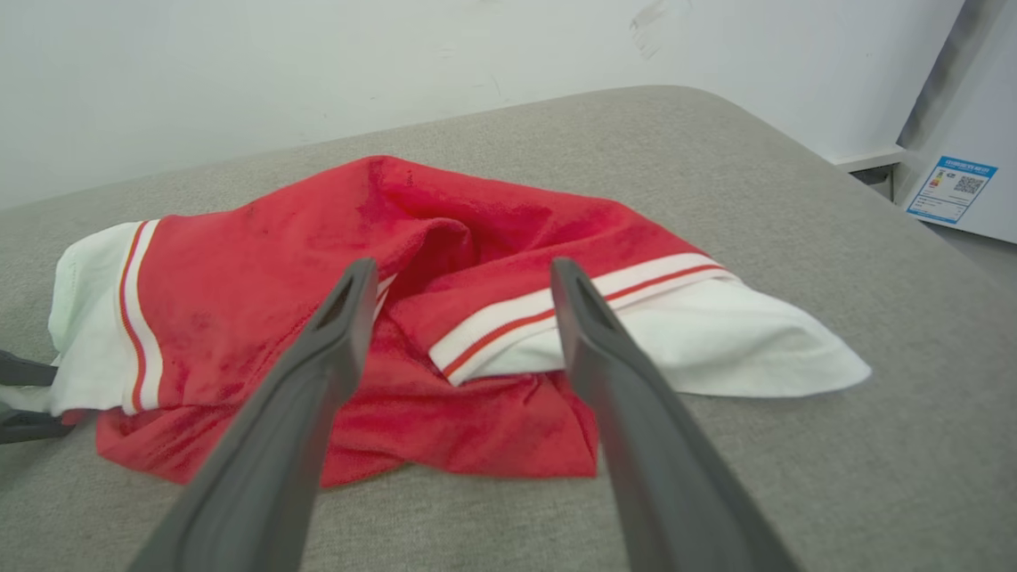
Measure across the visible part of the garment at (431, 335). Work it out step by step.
True span ≈ 13.4 cm
Endpoints: (425, 166), (437, 467)
Span in the image = √((437 − 425)² + (467 − 166)²) = 301 px
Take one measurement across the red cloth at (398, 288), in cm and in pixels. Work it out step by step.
True span ≈ 13.9 cm
Endpoints: (394, 467), (401, 160)
Span in the image = √((401 − 394)² + (467 − 160)²) = 307 px
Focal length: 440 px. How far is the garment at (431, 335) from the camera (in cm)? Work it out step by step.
Distance from the camera = focal length × true span ÷ span in the image = 440 × 13.4 ÷ 301 = 19.6 cm
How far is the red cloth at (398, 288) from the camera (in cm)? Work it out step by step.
Distance from the camera = focal length × true span ÷ span in the image = 440 × 13.9 ÷ 307 = 19.9 cm
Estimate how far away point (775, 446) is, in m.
0.17
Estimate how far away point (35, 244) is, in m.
0.34
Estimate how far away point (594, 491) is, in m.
0.16
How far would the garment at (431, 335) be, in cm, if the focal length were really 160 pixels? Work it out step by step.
Distance from the camera = focal length × true span ÷ span in the image = 160 × 13.4 ÷ 301 = 7.1 cm
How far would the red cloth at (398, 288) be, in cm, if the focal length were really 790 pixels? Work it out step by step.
Distance from the camera = focal length × true span ÷ span in the image = 790 × 13.9 ÷ 307 = 35.8 cm
